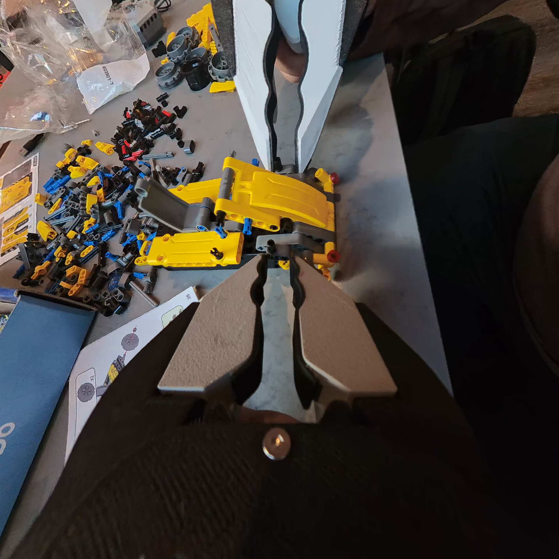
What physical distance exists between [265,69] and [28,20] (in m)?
0.453

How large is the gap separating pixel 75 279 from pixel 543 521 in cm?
43.5

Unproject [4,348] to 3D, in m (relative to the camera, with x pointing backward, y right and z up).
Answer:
(-0.153, -0.179, -0.045)

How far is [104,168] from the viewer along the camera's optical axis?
28.2cm

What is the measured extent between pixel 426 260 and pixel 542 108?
1.197m

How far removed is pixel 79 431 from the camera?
6.78 inches

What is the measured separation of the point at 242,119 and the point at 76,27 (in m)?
0.332

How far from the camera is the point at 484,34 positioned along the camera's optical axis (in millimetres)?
515

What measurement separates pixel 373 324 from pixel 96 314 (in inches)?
9.28

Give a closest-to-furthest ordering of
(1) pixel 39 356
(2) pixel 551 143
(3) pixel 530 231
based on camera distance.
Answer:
(1) pixel 39 356
(3) pixel 530 231
(2) pixel 551 143

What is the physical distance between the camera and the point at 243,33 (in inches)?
5.68

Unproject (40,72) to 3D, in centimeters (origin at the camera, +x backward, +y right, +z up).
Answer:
(-35.6, -36.2, 31.5)

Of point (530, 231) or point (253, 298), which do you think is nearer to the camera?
point (253, 298)

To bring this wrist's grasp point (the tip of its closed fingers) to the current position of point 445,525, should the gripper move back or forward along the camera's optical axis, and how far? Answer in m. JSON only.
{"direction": "back", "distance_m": 0.113}

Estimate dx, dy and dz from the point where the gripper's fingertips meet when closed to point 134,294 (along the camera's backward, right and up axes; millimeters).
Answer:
(-56, -128, -28)

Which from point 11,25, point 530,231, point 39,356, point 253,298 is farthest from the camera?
point 11,25

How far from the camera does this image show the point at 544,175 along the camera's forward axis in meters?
0.226

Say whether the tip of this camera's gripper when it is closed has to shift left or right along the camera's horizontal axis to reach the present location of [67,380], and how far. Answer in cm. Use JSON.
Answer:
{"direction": "left", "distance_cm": 17.4}

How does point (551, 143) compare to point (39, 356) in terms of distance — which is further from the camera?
point (551, 143)

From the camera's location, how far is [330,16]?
0.133m

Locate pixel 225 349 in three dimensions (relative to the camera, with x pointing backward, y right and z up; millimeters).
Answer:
(-75, -17, -23)

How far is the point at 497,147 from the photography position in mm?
271

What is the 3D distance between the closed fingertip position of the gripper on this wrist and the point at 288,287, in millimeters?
29

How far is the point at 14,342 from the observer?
0.157m

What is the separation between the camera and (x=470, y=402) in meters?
0.232

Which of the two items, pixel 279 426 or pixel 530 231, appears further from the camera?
pixel 530 231

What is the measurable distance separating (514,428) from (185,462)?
0.952 ft
